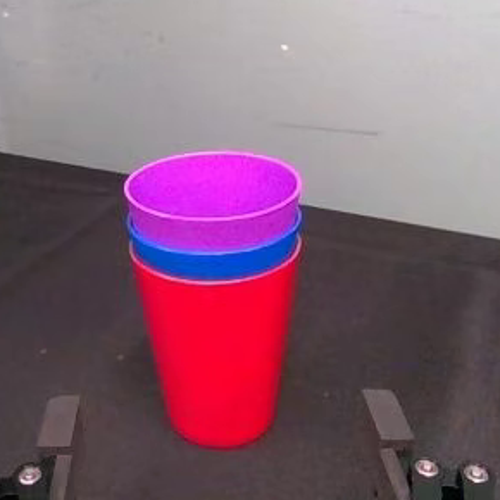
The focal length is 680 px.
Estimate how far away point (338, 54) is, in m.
0.71
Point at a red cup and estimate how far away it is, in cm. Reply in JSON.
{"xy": [221, 342], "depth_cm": 23.8}
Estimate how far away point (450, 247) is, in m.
0.41
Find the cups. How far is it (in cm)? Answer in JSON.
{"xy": [221, 438], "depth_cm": 26.5}
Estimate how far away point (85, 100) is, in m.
0.90
